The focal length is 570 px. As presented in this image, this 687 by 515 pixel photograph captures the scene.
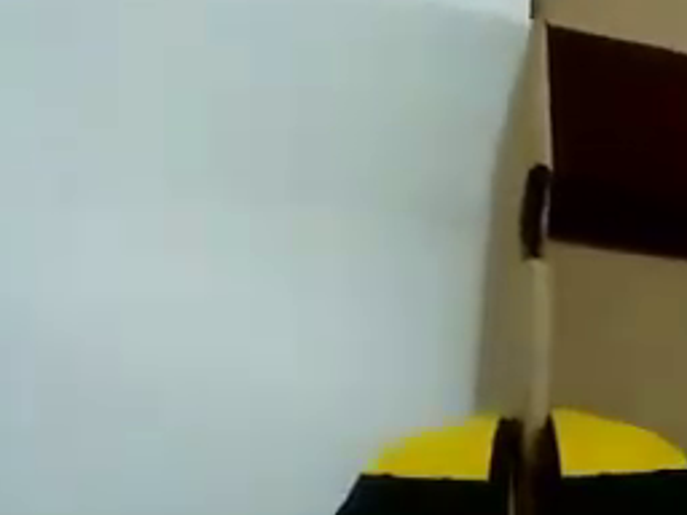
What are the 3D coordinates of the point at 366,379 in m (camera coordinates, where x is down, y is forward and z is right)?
(0.044, 0.204, 0.007)

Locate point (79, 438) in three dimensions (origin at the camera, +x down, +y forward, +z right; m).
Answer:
(0.070, 0.194, -0.106)

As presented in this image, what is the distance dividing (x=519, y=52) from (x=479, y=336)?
0.168 metres

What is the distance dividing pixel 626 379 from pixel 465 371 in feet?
0.192

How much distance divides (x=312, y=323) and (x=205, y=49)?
0.166m

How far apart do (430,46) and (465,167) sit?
8.3 cm

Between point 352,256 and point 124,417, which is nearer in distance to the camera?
point 124,417

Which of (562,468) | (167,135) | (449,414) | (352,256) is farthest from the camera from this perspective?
(167,135)

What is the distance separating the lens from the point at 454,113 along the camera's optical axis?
263 mm

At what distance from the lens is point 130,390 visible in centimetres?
20.3

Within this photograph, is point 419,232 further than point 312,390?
Yes

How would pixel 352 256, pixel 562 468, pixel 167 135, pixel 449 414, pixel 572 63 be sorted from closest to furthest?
pixel 562 468
pixel 572 63
pixel 449 414
pixel 352 256
pixel 167 135

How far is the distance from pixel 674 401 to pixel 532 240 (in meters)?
0.103

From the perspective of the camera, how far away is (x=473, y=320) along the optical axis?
21.1 cm

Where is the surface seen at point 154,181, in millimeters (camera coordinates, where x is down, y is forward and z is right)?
(-31, 248, -88)

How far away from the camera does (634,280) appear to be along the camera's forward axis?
0.199m

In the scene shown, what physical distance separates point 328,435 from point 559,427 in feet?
0.365

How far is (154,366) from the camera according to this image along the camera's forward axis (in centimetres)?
20.7

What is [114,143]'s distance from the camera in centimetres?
25.9

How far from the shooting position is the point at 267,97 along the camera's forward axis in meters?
0.270

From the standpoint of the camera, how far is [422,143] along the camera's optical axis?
254mm

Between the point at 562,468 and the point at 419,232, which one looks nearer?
the point at 562,468

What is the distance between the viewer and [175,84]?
27.7cm
